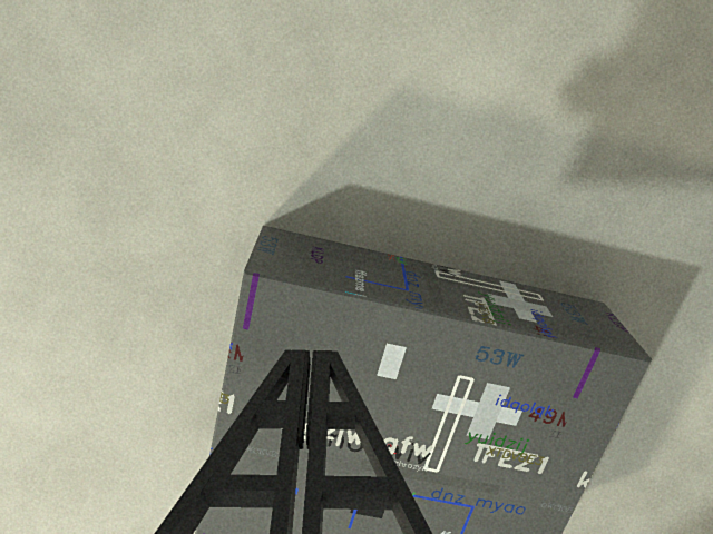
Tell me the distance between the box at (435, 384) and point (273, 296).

Point (273, 296) lies at a distance from the box at (435, 384) of about 6.2 centimeters.

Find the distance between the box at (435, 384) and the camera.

From the viewpoint of this photo, the box at (435, 384) is 20.2 centimeters away.

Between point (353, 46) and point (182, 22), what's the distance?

The real-world distance between point (353, 46) and point (182, 22) is approximately 5.7 centimeters.

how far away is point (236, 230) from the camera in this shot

Along the camera's viewing axis, point (236, 230) is 22.6 centimeters out.

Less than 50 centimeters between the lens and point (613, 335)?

yes

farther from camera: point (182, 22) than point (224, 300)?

no

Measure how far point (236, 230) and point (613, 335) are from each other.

Point (613, 335) lies at a distance from point (236, 230) of about 14.2 centimeters.

